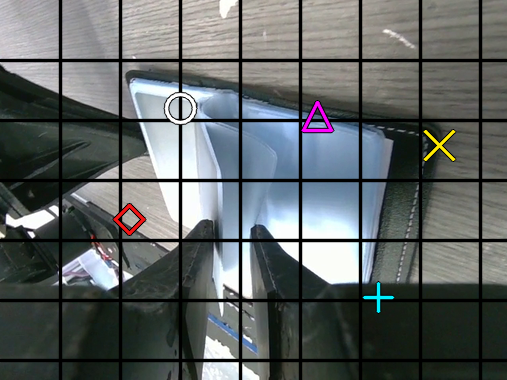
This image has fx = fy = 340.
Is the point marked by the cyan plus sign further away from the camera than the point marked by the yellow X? No
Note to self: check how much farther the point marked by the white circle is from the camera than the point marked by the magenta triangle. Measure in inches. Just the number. 1.7
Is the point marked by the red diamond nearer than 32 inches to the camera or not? Yes
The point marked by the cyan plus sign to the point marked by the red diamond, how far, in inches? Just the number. 13.7
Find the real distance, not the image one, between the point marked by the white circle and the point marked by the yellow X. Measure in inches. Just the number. 4.5
